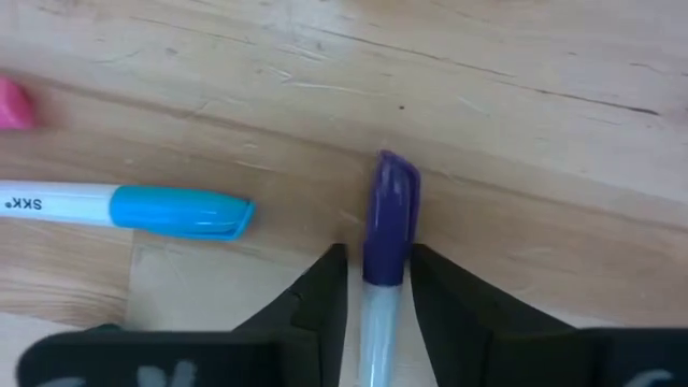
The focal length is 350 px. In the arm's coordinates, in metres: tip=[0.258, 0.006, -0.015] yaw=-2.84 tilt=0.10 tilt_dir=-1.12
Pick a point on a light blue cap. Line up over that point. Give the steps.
Light blue cap: at (176, 208)
Spot straight below the gripper: (378, 255)
Gap right in the image ≈ -0.057 m
Gap up in the image ≈ 0.018 m
Image right, in the arm's axes = (cos(yaw), sin(yaw)) = (cos(-2.84), sin(-2.84)) = (-0.955, -0.297)
Image up, in the arm's axes = (-sin(yaw), cos(yaw)) = (0.297, -0.955)
Move = gap right · image right + gap up · image up = -0.057 · (-0.955, -0.297) + 0.018 · (0.297, -0.955) = (0.060, 0.000) m
Goal = tip + move = (0.258, 0.006) + (0.060, 0.000) = (0.318, 0.006) m
Length of the move = √(0.060² + 0.000²) = 0.060 m
Already lined up (within 0.02 m)? 0.060 ≥ 0.02, so no
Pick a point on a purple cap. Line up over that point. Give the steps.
Purple cap: at (389, 210)
Spot straight below the gripper: (378, 255)
Gap right in the image ≈ 0.002 m
Gap up in the image ≈ 0.017 m
Image right, in the arm's axes = (cos(yaw), sin(yaw)) = (cos(-2.84), sin(-2.84)) = (-0.955, -0.297)
Image up, in the arm's axes = (-sin(yaw), cos(yaw)) = (0.297, -0.955)
Move = gap right · image right + gap up · image up = 0.002 · (-0.955, -0.297) + 0.017 · (0.297, -0.955) = (0.003, -0.017) m
Goal = tip + move = (0.258, 0.006) + (0.003, -0.017) = (0.261, -0.011) m
Length of the move = √(0.003² + (-0.017)²) = 0.017 m
Already lined up (within 0.02 m)? 0.017 < 0.02, so yes
